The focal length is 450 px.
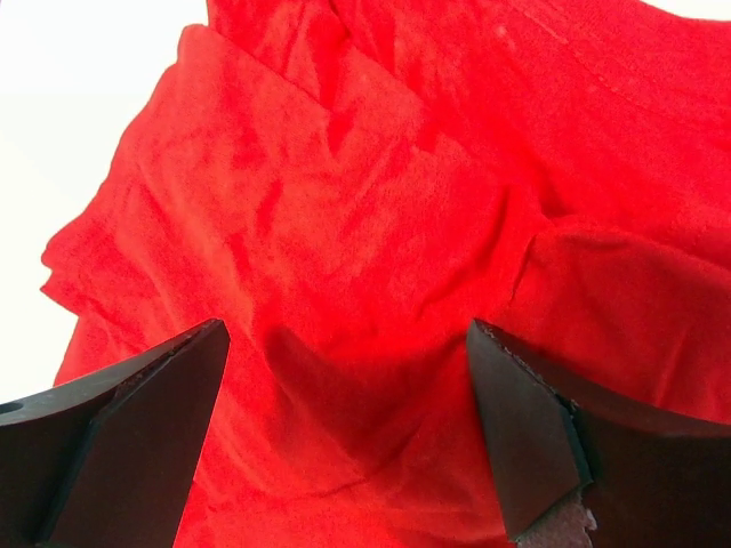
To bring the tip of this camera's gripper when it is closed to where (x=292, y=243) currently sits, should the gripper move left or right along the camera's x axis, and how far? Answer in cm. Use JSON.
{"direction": "left", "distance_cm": 2.2}

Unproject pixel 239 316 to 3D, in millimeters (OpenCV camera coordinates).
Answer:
(-51, 14, 180)

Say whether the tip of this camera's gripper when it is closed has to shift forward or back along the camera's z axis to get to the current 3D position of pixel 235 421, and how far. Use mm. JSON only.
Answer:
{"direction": "forward", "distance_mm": 26}

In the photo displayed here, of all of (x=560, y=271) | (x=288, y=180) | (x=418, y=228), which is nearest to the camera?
(x=560, y=271)

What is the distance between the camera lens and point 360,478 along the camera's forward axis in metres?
0.156

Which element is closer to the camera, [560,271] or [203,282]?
[560,271]

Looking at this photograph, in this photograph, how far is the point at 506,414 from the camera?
11.1 cm

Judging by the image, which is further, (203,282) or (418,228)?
(203,282)

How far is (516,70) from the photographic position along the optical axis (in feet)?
0.462

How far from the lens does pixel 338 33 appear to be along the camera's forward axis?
170 millimetres

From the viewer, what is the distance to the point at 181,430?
0.113 metres

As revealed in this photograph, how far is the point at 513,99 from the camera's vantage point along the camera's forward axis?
14.2 cm

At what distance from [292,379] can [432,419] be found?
0.175ft

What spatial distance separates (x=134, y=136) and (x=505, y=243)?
0.594 ft

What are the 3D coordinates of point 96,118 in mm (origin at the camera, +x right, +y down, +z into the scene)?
(-147, -89, 241)

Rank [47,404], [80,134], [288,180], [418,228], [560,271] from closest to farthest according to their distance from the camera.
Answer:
1. [47,404]
2. [560,271]
3. [418,228]
4. [288,180]
5. [80,134]

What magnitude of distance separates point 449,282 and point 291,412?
76mm

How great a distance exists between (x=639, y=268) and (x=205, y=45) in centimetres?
18.7

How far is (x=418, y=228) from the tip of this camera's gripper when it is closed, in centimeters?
4.3

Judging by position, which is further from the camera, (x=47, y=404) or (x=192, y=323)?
(x=192, y=323)

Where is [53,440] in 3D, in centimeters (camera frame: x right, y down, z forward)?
(-4.7, 2.4, 6.6)

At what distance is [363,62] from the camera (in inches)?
6.51

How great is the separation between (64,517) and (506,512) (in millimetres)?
95

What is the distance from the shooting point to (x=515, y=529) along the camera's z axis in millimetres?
104

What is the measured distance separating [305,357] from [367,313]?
1.12 inches

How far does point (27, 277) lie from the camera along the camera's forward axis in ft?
0.919

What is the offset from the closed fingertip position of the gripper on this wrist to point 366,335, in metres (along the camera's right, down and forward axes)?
(0.006, 0.003, 0.011)
